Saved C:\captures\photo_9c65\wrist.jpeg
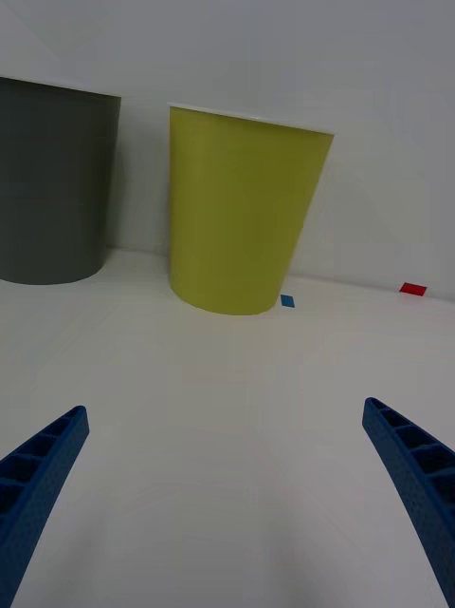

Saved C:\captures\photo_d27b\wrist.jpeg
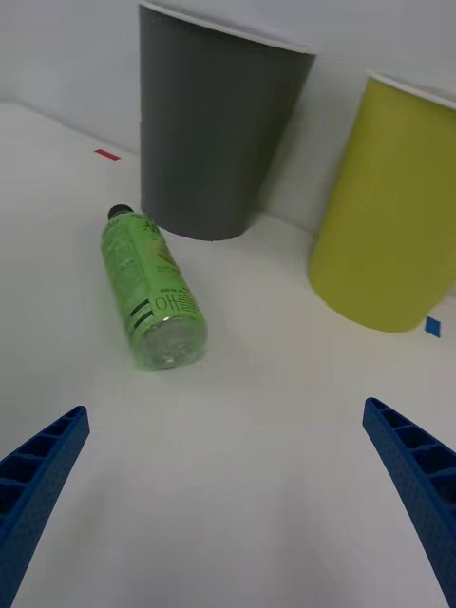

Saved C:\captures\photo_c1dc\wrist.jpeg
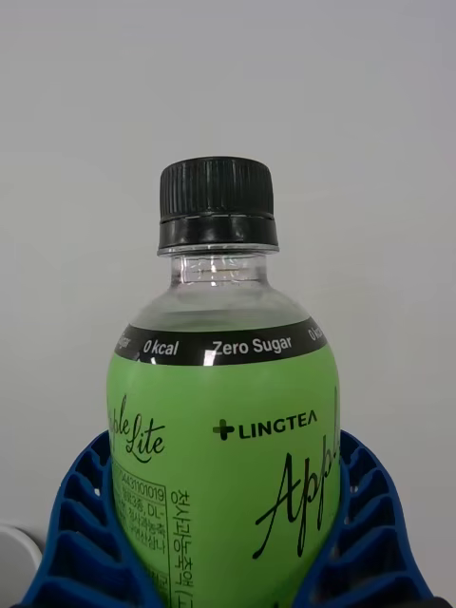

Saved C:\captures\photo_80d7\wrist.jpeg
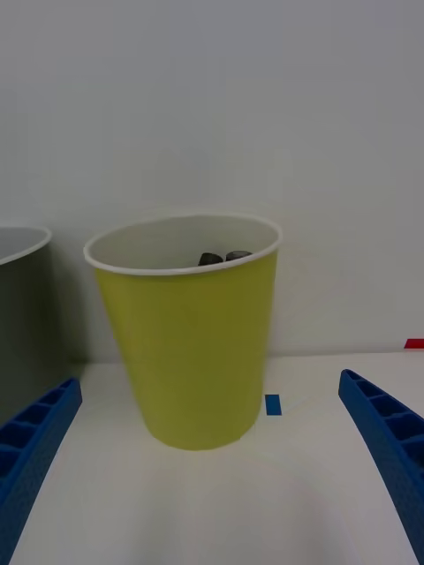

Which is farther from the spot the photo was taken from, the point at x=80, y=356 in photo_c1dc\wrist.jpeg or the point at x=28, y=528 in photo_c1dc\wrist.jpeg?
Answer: point at x=28, y=528 in photo_c1dc\wrist.jpeg
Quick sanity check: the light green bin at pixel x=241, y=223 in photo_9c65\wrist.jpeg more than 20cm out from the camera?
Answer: yes
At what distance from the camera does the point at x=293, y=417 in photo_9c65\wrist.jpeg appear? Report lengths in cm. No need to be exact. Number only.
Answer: 33
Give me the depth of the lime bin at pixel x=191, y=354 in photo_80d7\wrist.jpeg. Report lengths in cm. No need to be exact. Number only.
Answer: 32
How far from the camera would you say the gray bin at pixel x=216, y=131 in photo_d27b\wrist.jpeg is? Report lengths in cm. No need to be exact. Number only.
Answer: 39
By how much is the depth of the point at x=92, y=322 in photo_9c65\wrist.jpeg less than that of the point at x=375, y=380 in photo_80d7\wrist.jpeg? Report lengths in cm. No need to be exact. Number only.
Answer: 6
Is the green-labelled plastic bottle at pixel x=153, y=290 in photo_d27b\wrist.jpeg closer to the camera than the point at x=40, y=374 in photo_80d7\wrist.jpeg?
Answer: yes
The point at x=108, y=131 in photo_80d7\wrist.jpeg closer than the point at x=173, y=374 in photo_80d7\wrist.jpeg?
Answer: no
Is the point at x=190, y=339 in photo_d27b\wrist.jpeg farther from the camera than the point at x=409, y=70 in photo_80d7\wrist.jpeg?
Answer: no
